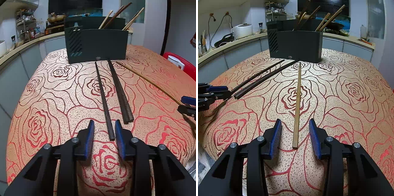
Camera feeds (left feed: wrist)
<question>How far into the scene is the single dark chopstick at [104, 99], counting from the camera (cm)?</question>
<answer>16.5 cm</answer>
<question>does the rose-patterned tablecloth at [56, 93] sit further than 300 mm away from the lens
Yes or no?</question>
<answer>no</answer>
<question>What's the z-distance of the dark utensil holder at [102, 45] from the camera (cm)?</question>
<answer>27.1 cm</answer>
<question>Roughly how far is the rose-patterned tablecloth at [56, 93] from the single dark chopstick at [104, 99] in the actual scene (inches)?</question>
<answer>4.1 in</answer>
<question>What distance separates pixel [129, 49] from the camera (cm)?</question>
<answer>45.8 cm</answer>
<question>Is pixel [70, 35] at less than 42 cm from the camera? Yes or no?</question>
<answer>yes</answer>
